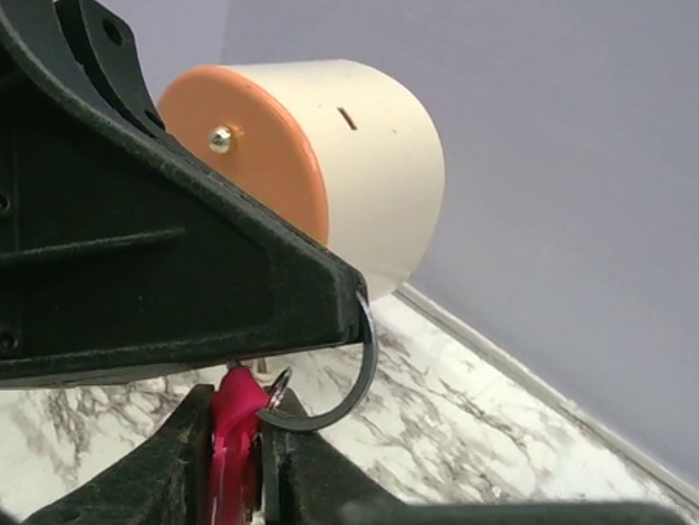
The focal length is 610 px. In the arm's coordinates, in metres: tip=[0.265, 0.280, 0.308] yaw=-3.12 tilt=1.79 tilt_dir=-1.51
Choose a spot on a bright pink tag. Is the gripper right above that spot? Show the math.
Bright pink tag: pixel (238, 400)
Where the gripper would land: below the image
Error right in the image ≈ -0.003 m
Error up in the image ≈ -0.021 m, after correcting for the viewing angle (in raw pixels, the point is above the landing spot)
Image right, in the arm's axes = (cos(yaw), sin(yaw)) = (cos(-3.12), sin(-3.12)) = (-1.000, -0.022)
Image up, in the arm's axes = (-sin(yaw), cos(yaw)) = (0.022, -1.000)
Move = error right × image right + error up × image up = -0.003 × (-1.000, -0.022) + (-0.021) × (0.022, -1.000) = (0.003, 0.021) m
Target = tip + move = (0.265, 0.280) + (0.003, 0.021) = (0.268, 0.301) m
Distance to move = √(0.003² + 0.021²) = 0.021 m
Lined up (within 0.02 m)? 0.021 ≥ 0.02, so no
